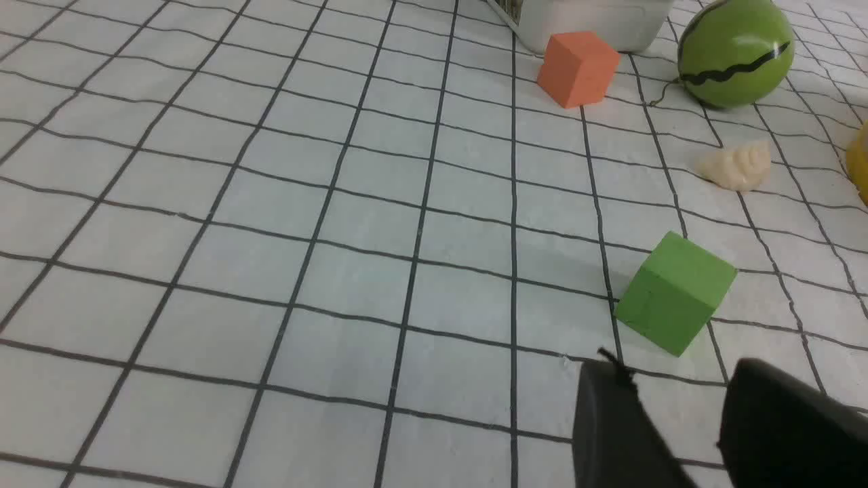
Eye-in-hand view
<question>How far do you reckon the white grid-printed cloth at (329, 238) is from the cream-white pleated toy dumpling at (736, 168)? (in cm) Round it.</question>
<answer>26 centimetres</answer>
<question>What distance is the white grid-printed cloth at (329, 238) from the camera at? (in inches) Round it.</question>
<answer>11 inches</answer>
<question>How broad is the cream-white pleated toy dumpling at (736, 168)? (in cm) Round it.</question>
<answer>3 centimetres</answer>
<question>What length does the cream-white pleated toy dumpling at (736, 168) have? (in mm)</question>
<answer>40 millimetres</answer>
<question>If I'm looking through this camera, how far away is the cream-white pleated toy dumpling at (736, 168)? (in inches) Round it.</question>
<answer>15 inches</answer>
